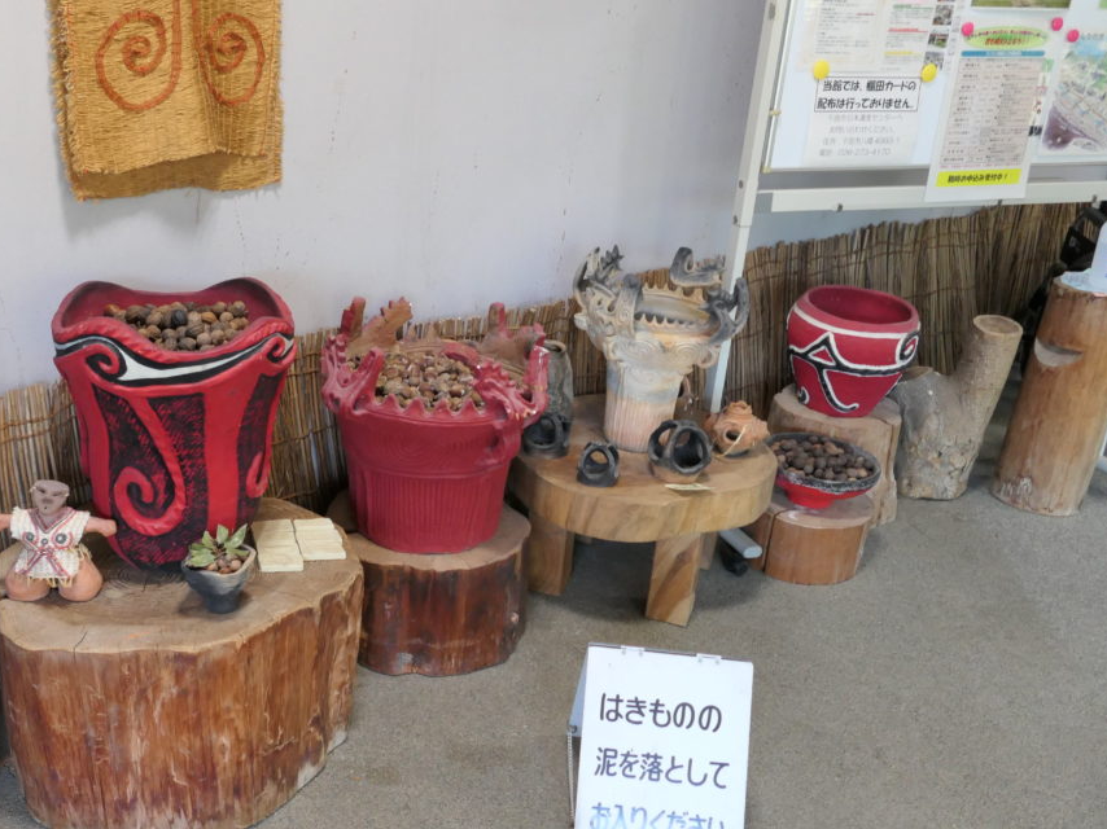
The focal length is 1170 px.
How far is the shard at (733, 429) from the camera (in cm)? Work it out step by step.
Edges: (715, 452), (765, 420)
Physical size ≈ 13.1 cm
Size in pixels = √((765 − 715)² + (452 − 420)²) = 59 px
Distance = focal length × physical size / size in pixels = 1170 × 13.1 / 59 = 259.8 cm
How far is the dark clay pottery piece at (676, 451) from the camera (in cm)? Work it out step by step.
Edges: (647, 450), (713, 450)
Physical size ≈ 14.4 cm
Size in pixels = 713 − 647 = 66 px
Distance = focal length × physical size / size in pixels = 1170 × 14.4 / 66 = 255.3 cm
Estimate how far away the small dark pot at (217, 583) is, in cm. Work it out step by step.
Edges: (183, 569), (253, 569)
Physical size ≈ 11.4 cm
Size in pixels = 253 − 183 = 70 px
Distance = focal length × physical size / size in pixels = 1170 × 11.4 / 70 = 190.5 cm
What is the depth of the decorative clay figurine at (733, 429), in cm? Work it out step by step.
Edges: (715, 452), (765, 420)
Physical size ≈ 13.2 cm
Size in pixels = √((765 − 715)² + (452 − 420)²) = 59 px
Distance = focal length × physical size / size in pixels = 1170 × 13.2 / 59 = 261.8 cm
